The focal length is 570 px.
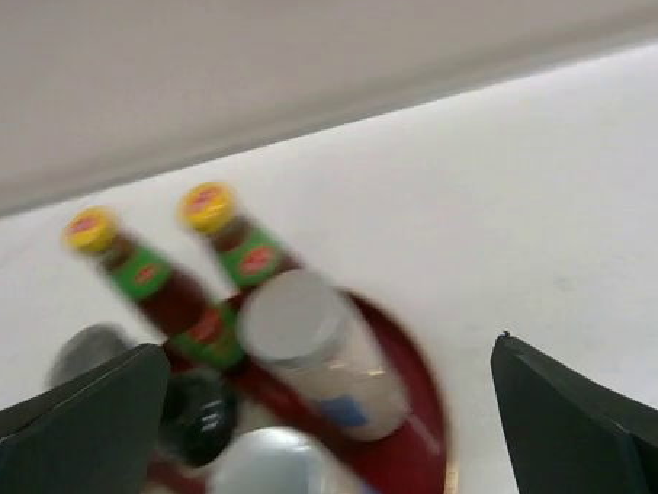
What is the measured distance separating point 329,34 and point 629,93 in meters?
0.287

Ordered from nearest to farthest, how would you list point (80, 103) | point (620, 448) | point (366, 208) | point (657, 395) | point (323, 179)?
point (620, 448) → point (657, 395) → point (366, 208) → point (323, 179) → point (80, 103)

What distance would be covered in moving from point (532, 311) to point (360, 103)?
32.0cm

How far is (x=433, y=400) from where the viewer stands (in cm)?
40.6

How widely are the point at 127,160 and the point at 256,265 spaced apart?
1.483ft

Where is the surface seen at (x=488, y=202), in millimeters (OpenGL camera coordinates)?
(139, 38, -496)

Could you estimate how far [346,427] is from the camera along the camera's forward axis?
0.384m

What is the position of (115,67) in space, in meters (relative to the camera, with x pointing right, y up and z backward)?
(-0.227, 0.190, -0.624)

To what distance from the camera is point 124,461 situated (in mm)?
120

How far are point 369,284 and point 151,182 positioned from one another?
343mm

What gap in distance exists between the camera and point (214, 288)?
0.562m

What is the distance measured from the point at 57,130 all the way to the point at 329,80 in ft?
1.114

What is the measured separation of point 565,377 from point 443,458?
0.981ft

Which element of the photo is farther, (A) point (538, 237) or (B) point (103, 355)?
(A) point (538, 237)

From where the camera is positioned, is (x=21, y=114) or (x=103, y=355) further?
(x=21, y=114)

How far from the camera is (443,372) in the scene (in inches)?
16.63

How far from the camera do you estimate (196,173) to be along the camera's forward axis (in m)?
0.678

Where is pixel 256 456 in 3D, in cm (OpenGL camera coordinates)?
(-3.5, -10.2, -27.2)

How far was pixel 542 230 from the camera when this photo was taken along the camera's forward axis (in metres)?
0.460

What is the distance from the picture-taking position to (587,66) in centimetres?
54.6

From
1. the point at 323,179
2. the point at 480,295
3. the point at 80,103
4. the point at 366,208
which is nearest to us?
the point at 480,295

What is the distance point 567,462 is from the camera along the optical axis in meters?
0.095

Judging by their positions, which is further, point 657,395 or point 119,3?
point 119,3
